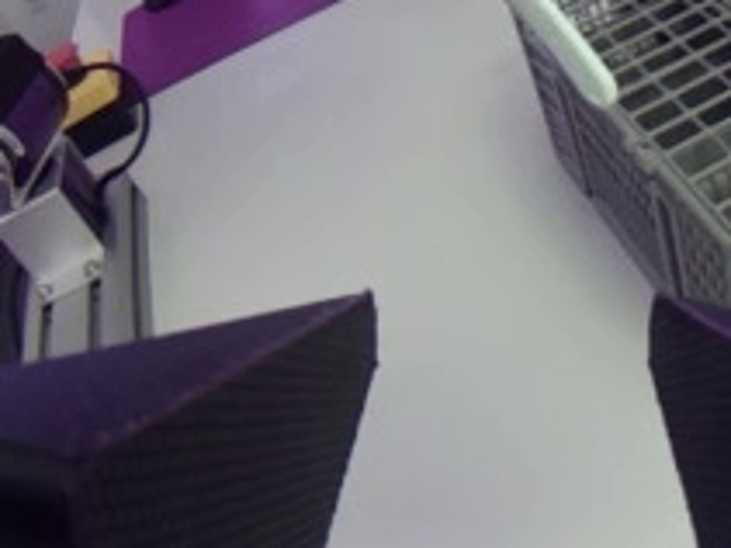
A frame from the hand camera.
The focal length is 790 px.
Q1. which is deeper point (729, 428) or point (64, 8)
A1. point (64, 8)

Q2. How much farther into the scene does point (202, 140) lie than point (278, 393)? (Unit: inches)
A2. 21.2 in

Q3. In three-dimensional space, how far apart are point (448, 258) and point (278, 393)? (Unit: inches)
A3. 13.9 in

Q4. How far does point (448, 258) lie from the point of view of this shot? (Unit: inches)
A4. 17.4 in

Q5. Camera distance of point (472, 417)? (Unit: inches)
A5. 14.5 in

Q6. Tell me how far it is between point (43, 303) and point (729, 428). (Unit: inches)
A6. 18.9 in

Q7. Using depth, how far is point (64, 8) from point (472, 417)? (Unit: inches)
A7. 116.3 in

